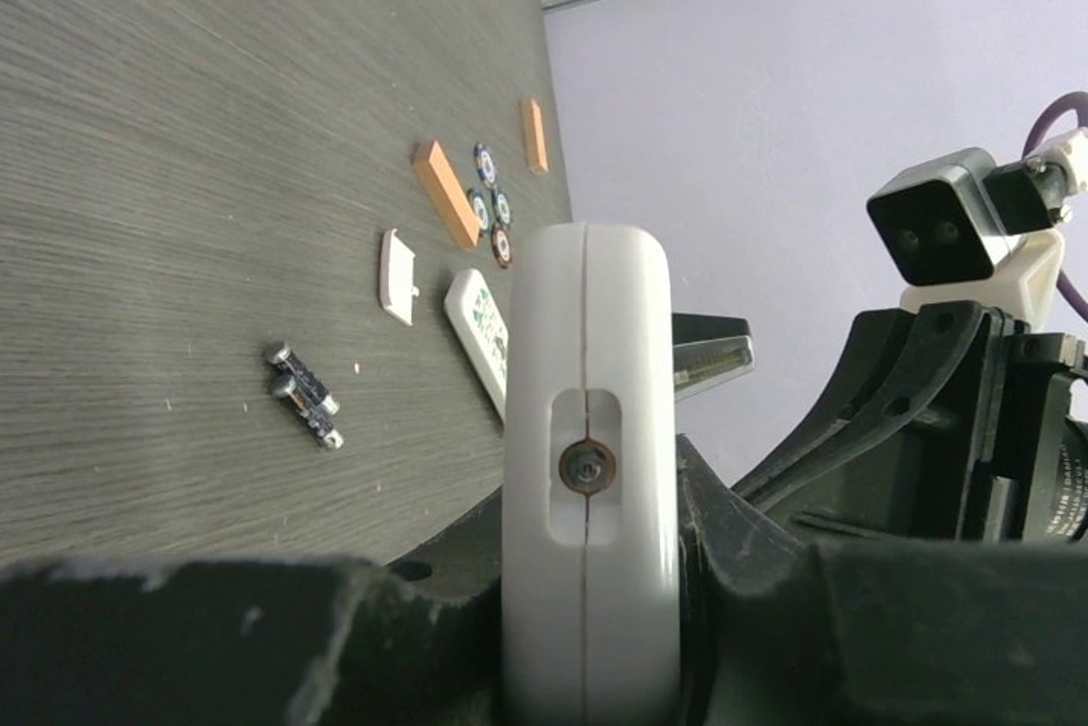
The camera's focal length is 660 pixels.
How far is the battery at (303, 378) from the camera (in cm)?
29.9
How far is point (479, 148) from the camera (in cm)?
55.9
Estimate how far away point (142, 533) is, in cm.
20.8
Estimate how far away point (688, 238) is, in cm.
86.4
